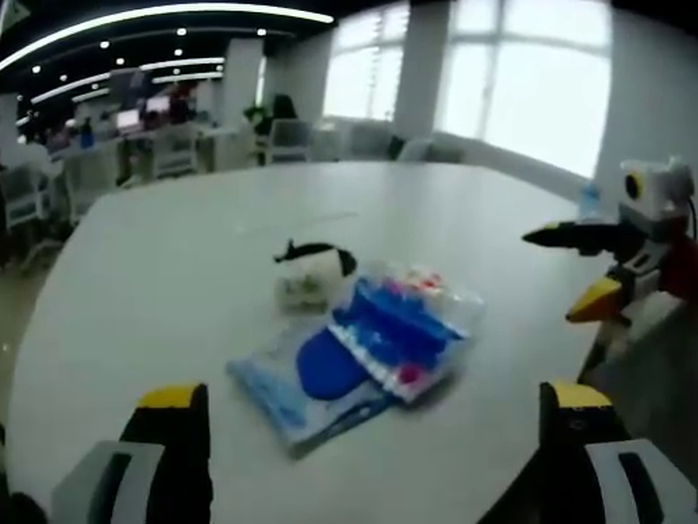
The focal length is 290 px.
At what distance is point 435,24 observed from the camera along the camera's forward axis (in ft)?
7.536

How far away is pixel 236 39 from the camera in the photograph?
13.090ft

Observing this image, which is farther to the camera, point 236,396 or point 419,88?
point 419,88

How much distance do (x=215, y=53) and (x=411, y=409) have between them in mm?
6678

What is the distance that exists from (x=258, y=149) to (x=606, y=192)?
333.5cm

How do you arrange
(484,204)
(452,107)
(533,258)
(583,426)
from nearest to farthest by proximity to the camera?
1. (583,426)
2. (533,258)
3. (484,204)
4. (452,107)

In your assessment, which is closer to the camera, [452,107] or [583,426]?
[583,426]

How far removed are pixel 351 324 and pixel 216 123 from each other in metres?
6.122

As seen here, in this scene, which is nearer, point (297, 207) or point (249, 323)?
point (249, 323)

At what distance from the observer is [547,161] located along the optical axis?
1899 millimetres

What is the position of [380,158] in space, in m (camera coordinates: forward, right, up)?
(2.662, 0.291, 1.008)

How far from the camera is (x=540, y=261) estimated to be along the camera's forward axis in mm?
558

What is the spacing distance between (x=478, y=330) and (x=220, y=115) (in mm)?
6012

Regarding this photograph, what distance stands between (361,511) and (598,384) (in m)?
0.292

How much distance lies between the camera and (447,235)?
62.3 cm

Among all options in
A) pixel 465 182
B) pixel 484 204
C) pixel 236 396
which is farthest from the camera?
pixel 465 182

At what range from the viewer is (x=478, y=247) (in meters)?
0.587

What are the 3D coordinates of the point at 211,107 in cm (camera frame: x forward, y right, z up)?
(486.9, -294.1, 320.5)

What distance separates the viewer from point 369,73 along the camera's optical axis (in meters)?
3.335

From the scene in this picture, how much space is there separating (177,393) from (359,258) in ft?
1.391

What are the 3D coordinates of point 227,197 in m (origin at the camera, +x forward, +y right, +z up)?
(0.741, -0.343, 0.179)

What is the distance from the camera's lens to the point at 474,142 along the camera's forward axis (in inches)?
96.73

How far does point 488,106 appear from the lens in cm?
221.1
